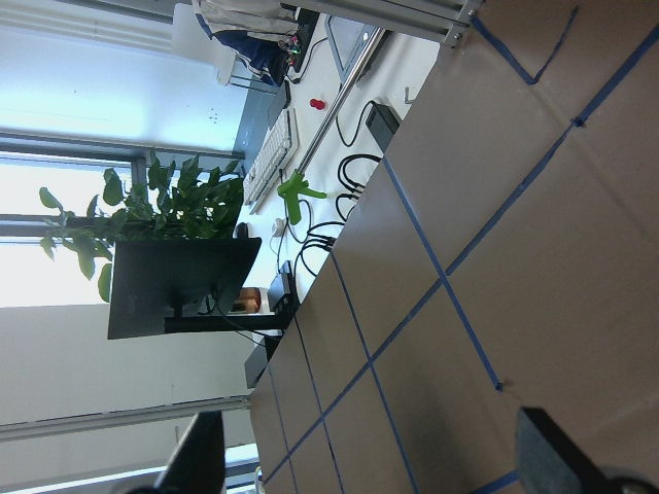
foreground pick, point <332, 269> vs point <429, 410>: point <429, 410>
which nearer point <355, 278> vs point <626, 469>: point <626, 469>
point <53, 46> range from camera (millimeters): 3202
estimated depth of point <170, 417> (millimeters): 1349
